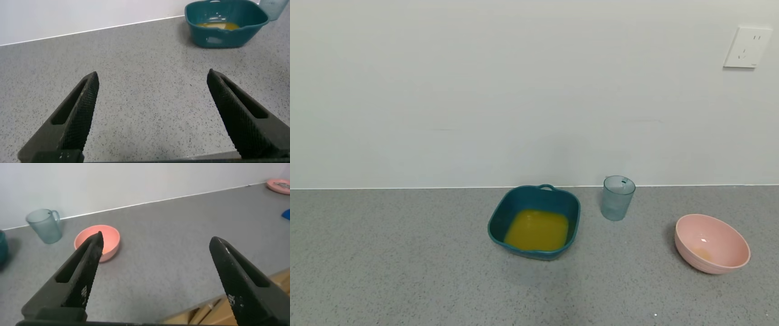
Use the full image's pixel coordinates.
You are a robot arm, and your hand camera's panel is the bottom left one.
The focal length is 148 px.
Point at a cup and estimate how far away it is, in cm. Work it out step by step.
Pixel: (44, 226)
Edges: (36, 210), (59, 238)
Apparent size = √((59 - 36)² + (238 - 210)²) = 36 px
Physical size ≈ 13.2 cm
Depth = focal length · physical size / apparent size = 148 · 13.2 / 36 = 54.3 cm
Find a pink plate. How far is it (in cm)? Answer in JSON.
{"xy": [279, 184], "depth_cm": 93.1}
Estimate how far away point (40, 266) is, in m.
0.500
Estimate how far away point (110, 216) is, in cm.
70.3
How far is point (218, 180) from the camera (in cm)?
84.7
